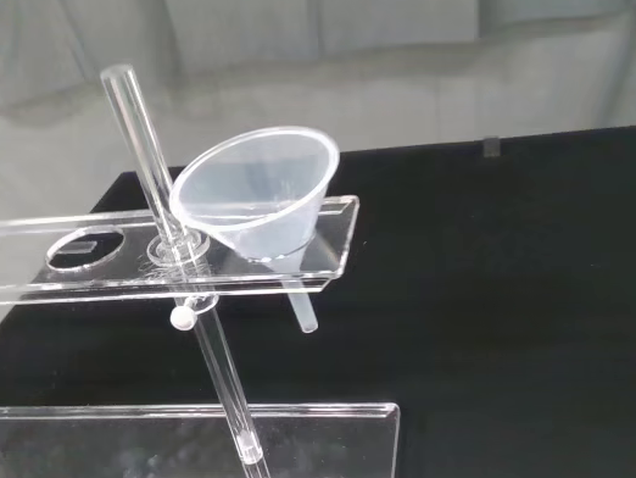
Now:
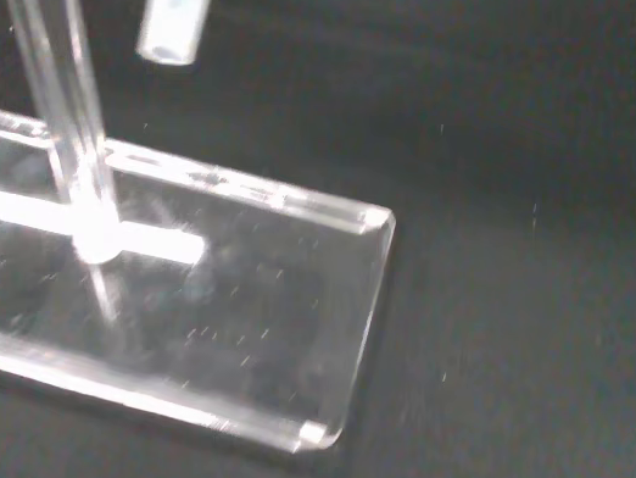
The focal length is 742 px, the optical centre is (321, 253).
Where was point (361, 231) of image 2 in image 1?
[382, 416]
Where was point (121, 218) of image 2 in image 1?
[260, 439]
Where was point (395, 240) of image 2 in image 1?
[401, 417]
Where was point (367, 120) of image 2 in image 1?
[380, 352]
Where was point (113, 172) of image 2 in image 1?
[252, 418]
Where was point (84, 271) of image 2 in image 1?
[246, 470]
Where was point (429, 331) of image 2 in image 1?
[428, 457]
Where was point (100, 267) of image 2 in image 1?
[253, 466]
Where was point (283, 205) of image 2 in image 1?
[338, 413]
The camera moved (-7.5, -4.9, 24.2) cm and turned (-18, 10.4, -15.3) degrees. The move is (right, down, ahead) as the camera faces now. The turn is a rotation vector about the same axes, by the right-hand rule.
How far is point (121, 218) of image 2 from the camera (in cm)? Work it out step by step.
Same point in image 1: (260, 439)
Lens distortion: small
With the camera's turn undone = (260, 439) rotated by (18, -10.4, 15.3) degrees = (108, 165)
Parallax in y = 165 − 218 = -53 px
Pixels from centre = 165 − 253 = -88 px
Depth = (focal length × move down − pixels from centre × move ahead) ÷ parallax = (742 × (-4.9) − (-88) × 24.2) ÷ (-53) = (-3635.8 − (-2129.6)) ÷ (-53) = -1506.2 ÷ (-53) = 28.4 cm
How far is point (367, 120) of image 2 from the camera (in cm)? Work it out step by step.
Same point in image 1: (380, 352)
Lens distortion: small
With the camera's turn undone = (380, 352) rotated by (18, -10.4, 15.3) degrees = (248, 113)
Parallax in x = 248 − 367 = -119 px
Pixels from centre = 248 − 321 = -73 px
Depth = (focal length × move right − pixels from centre × move ahead) ÷ parallax = (742 × (-7.5) − (-73) × 24.2) ÷ (-119) = (-5565 − (-1766.6)) ÷ (-119) = -3798.4 ÷ (-119) = 31.9 cm
